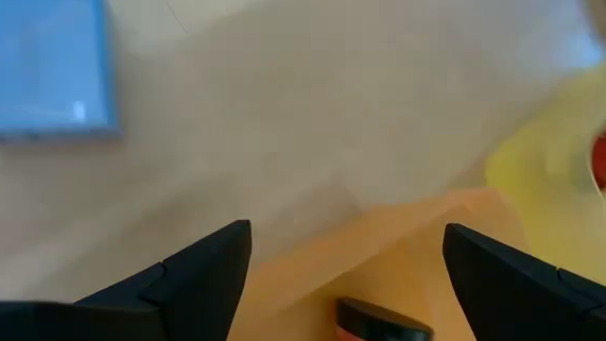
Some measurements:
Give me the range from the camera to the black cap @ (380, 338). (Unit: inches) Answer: 5.4
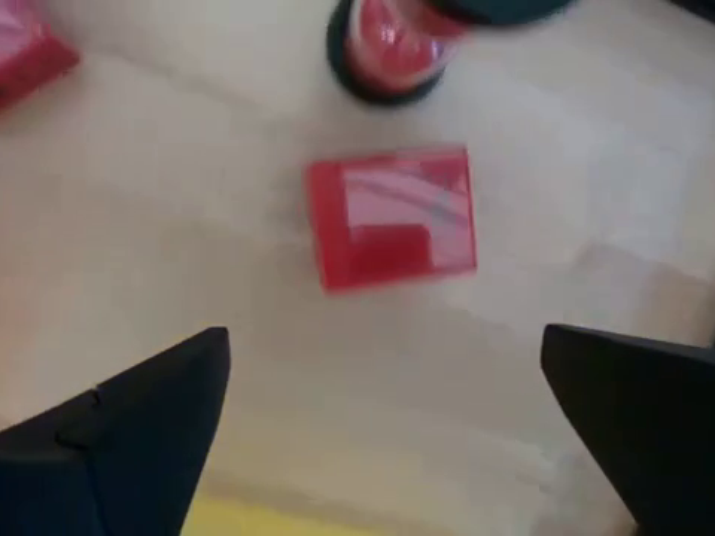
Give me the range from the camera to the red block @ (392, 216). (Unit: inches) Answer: 6.6
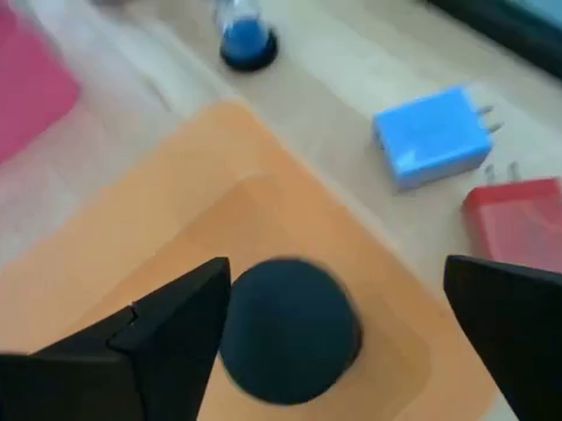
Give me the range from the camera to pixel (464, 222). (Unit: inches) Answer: 8.6
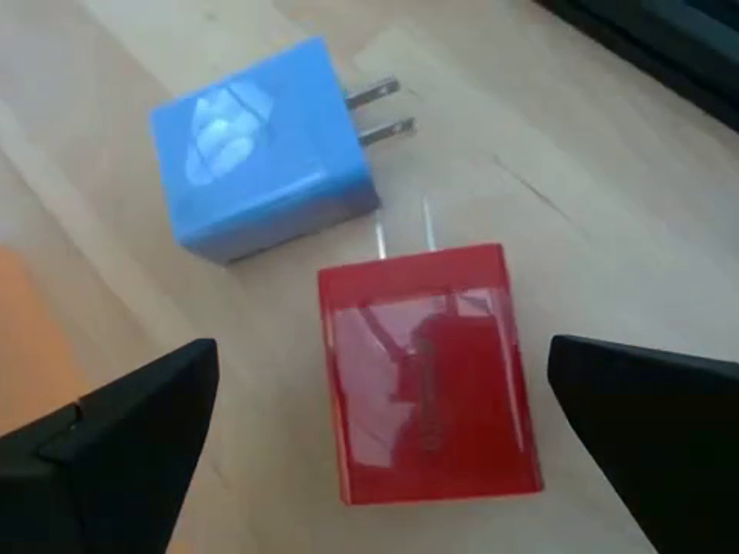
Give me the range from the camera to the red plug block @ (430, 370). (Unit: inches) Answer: 4.5
